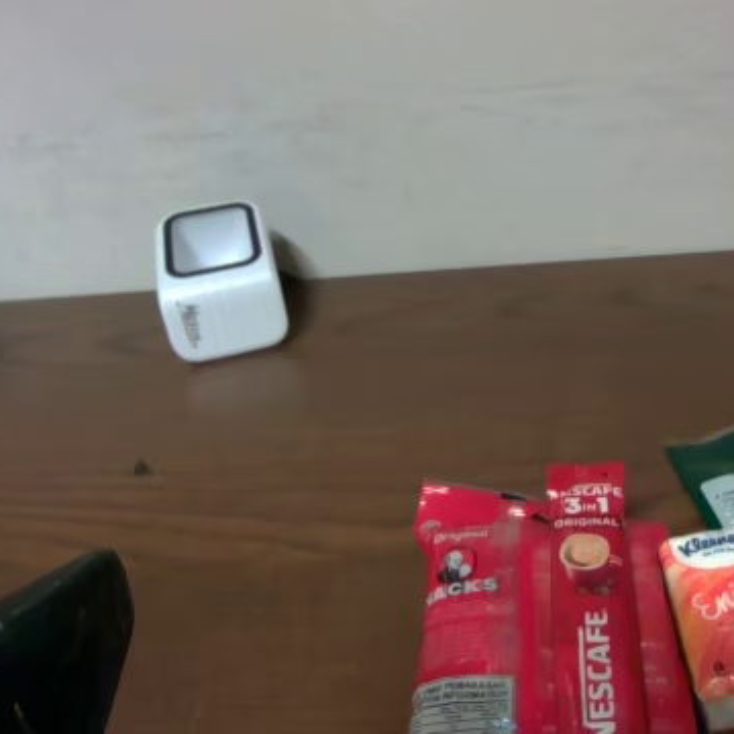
the packet at <730, 567> sideways distance from gripper: Right 11 cm.
the packet at <730, 567> along-axis offset from the jaw tips: 13 cm.
